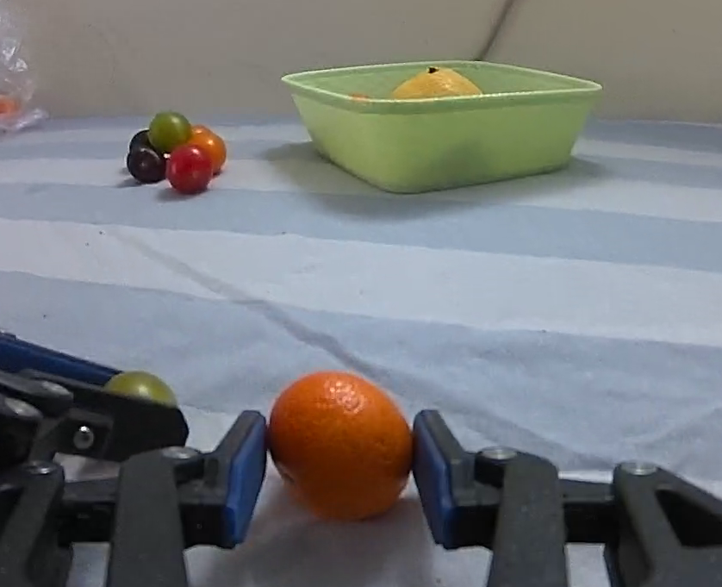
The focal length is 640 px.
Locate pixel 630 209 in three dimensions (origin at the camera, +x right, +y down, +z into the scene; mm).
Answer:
(142, -44, 316)

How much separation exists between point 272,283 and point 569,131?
0.673 ft

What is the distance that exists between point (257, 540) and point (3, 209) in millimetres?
320

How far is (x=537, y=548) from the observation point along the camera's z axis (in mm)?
70

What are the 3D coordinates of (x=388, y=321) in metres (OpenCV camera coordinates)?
(0.010, 0.010, 0.236)

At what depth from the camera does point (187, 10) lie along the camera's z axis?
56.3 cm

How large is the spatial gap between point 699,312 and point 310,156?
27.5 cm

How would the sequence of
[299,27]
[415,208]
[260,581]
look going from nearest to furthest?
[260,581] < [415,208] < [299,27]

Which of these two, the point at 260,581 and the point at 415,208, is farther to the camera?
the point at 415,208

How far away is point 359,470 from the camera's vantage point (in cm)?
12.8

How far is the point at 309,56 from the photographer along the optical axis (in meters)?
0.563

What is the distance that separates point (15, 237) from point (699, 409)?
13.47 inches

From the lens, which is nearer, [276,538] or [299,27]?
[276,538]

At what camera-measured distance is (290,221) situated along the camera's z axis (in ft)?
1.052

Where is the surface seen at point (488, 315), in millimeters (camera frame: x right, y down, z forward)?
(47, 8, 235)

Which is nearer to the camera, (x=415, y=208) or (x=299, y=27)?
(x=415, y=208)

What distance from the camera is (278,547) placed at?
0.151 metres

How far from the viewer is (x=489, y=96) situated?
0.315 metres

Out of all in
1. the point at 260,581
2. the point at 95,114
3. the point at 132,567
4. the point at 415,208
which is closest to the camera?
the point at 132,567

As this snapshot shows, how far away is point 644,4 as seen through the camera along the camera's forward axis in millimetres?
469

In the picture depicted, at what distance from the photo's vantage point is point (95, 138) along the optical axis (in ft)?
1.737

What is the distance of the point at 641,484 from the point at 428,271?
0.187 meters

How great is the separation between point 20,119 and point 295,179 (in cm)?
39.1
